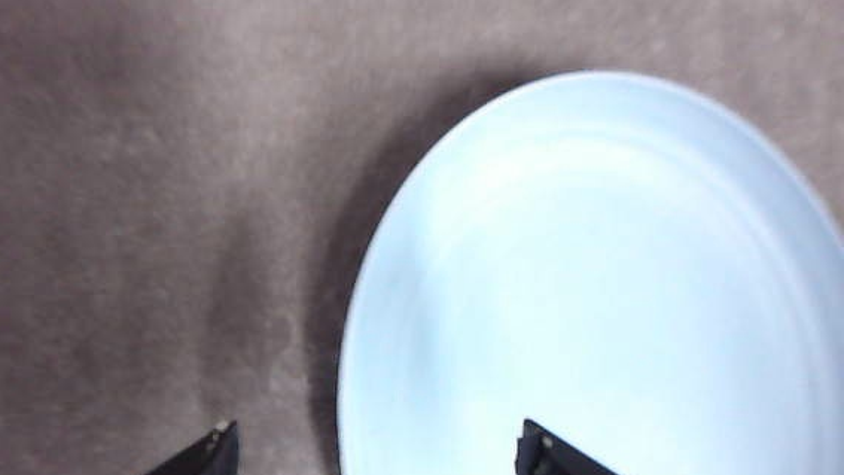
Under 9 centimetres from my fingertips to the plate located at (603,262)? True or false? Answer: False
